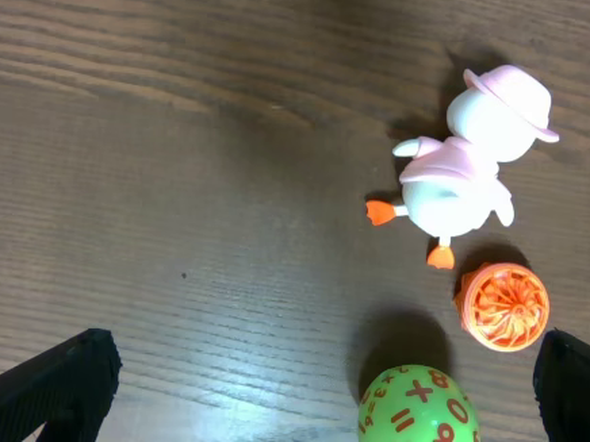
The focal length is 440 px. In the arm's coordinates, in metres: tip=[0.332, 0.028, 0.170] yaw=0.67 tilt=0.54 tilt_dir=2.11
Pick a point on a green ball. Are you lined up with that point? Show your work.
Green ball: pixel (416, 406)
Spot straight below the gripper: (294, 276)
Gap right in the image: about 0.060 m
Gap up in the image: about -0.059 m
Image right, in the arm's axes = (cos(yaw), sin(yaw)) = (cos(0.67), sin(0.67)) = (0.784, 0.621)
Image up, in the arm's axes = (-sin(yaw), cos(yaw)) = (-0.621, 0.784)
Move = gap right * image right + gap up * image up = 0.060 * (0.784, 0.621) + (-0.059) * (-0.621, 0.784) = (0.084, -0.009) m
New position = tip + move = (0.332, 0.028) + (0.084, -0.009) = (0.416, 0.019) m
Distance to move = sqrt(0.084^2 + (-0.009)^2) = 0.084 m
Lined up (within 0.02 m)? 0.084 >= 0.02, so no
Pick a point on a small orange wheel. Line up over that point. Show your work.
Small orange wheel: pixel (500, 300)
Spot straight below the gripper: (294, 276)
Gap right in the image: about 0.120 m
Gap up in the image: about -0.012 m
Image right, in the arm's axes = (cos(yaw), sin(yaw)) = (cos(0.67), sin(0.67)) = (0.784, 0.621)
Image up, in the arm's axes = (-sin(yaw), cos(yaw)) = (-0.621, 0.784)
Move = gap right * image right + gap up * image up = 0.120 * (0.784, 0.621) + (-0.012) * (-0.621, 0.784) = (0.102, 0.065) m
New position = tip + move = (0.332, 0.028) + (0.102, 0.065) = (0.434, 0.093) m
Distance to move = sqrt(0.102^2 + 0.065^2) = 0.121 m
Lined up before moving (within 0.02 m)? 0.121 >= 0.02, so no
